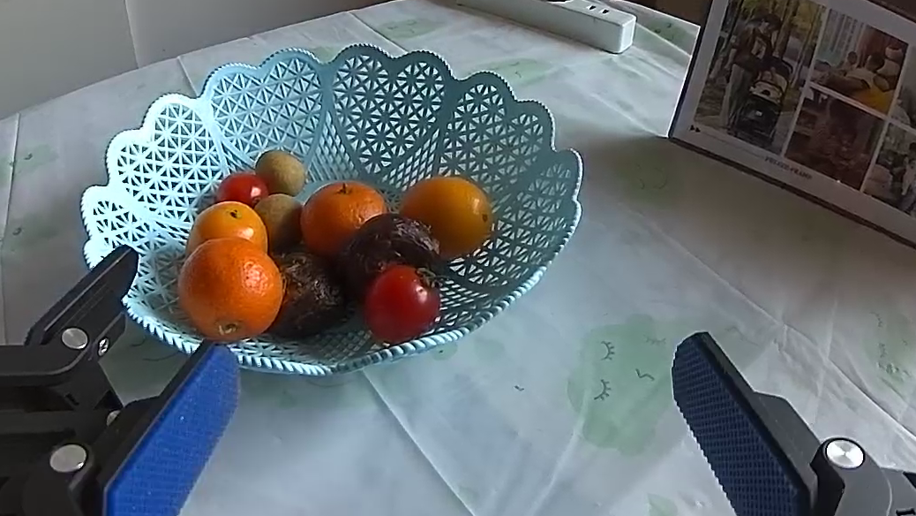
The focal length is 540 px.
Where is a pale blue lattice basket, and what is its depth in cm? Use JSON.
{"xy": [379, 119], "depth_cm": 31.0}
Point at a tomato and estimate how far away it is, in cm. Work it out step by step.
Location: (404, 303)
Edges: (371, 333), (429, 275)
Apparent size = √((429 - 371)² + (333 - 275)²) = 82 px
Actual size ≈ 3.0 cm
Depth = focal length · actual size / apparent size = 540 · 3.0 / 82 = 19.8 cm
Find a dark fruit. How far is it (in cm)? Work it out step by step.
Location: (389, 239)
Edges: (338, 270), (430, 231)
Apparent size = √((430 - 338)² + (270 - 231)²) = 100 px
Actual size ≈ 4.0 cm
Depth = focal length · actual size / apparent size = 540 · 4.0 / 100 = 21.6 cm
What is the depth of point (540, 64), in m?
0.43
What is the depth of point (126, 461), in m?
0.06
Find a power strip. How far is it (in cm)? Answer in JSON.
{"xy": [581, 19], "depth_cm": 48.2}
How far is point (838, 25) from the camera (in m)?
0.28
